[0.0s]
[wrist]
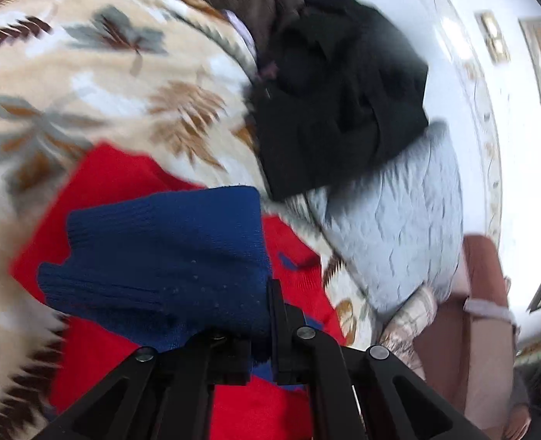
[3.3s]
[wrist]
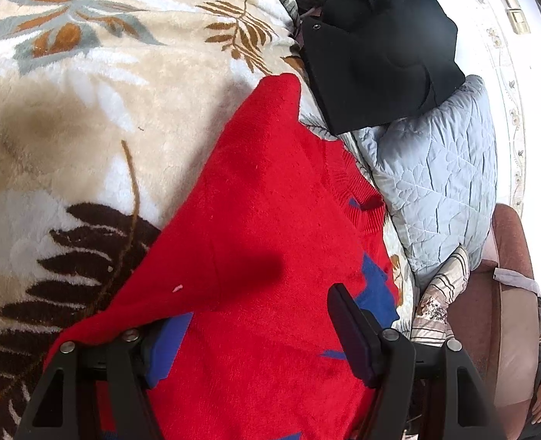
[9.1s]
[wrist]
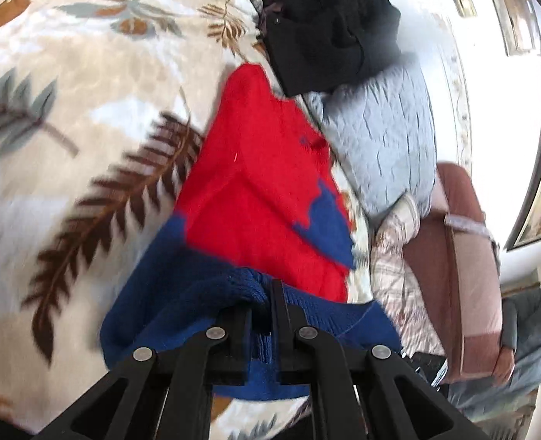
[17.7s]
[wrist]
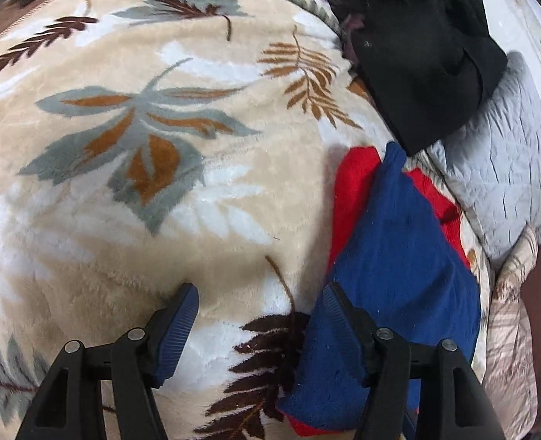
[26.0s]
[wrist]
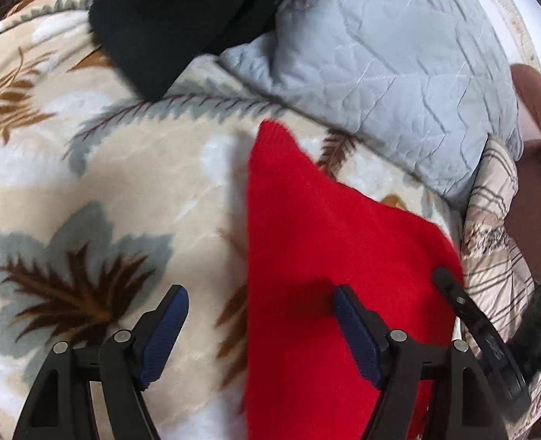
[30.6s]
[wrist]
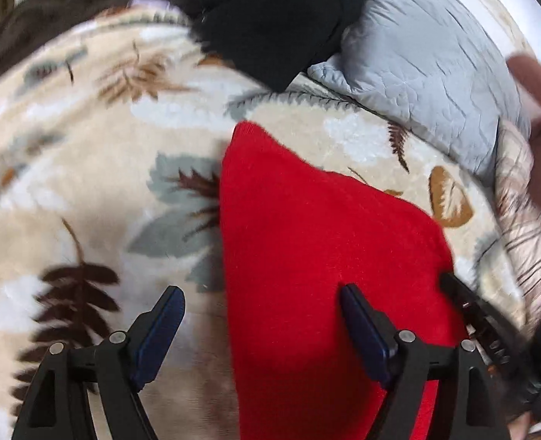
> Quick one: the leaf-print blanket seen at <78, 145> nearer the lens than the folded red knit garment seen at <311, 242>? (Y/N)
N.
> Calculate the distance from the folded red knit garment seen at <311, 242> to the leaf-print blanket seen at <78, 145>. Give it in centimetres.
I get 20.3 cm.
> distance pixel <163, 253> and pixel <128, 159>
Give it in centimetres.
approx 8.7 cm
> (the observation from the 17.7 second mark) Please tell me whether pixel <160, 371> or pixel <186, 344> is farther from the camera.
Pixel <186, 344> lies farther out.
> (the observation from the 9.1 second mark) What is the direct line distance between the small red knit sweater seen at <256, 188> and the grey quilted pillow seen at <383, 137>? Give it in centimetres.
Estimated: 48.0 cm.
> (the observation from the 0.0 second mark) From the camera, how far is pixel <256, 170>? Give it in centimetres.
That's 36.5 cm.
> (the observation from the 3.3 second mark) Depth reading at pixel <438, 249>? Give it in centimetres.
Its depth is about 50.7 cm.
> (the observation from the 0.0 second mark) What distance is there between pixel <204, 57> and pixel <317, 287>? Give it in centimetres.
Roughly 41.3 cm.
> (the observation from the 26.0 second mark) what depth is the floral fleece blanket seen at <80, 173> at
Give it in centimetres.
I'd estimate 13.5 cm.
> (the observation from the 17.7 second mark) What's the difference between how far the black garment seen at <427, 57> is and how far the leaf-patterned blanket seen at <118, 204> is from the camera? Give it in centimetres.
The black garment seen at <427, 57> is 12.0 cm farther back.
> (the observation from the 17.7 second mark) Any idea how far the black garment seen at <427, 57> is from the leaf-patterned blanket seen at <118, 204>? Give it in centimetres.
Estimated: 39.8 cm.
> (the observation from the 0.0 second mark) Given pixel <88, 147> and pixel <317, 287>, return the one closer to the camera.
Pretty sure it's pixel <88, 147>.
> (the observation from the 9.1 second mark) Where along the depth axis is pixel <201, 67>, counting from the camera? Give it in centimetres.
Looks like 23.2 cm.
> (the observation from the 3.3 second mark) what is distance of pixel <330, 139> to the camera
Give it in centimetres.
30.9 cm or so.
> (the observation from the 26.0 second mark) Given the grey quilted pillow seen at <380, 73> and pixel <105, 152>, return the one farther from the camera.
The grey quilted pillow seen at <380, 73> is the more distant one.
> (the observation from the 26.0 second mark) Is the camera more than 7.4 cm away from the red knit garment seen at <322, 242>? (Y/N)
Y.
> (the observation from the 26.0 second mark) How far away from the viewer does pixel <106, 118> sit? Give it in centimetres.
Roughly 15.6 cm from the viewpoint.
